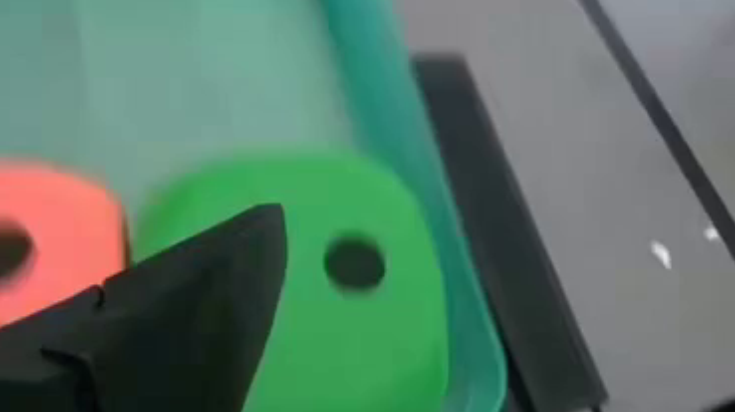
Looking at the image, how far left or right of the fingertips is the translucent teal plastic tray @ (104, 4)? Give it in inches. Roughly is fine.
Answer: 7in left
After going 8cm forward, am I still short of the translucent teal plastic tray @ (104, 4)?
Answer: Yes
